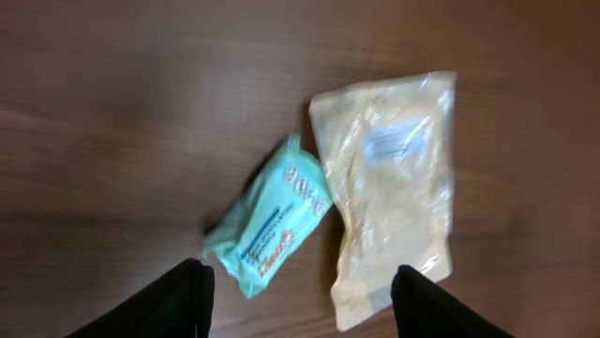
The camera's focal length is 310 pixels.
Give me the width of the small teal packet, please. (Unit: millimetres) Answer in a sentence.
It measures about 67mm.
Could you tell me how long the small teal packet is in the real world (millimetres)? Tell me briefly.
119mm.
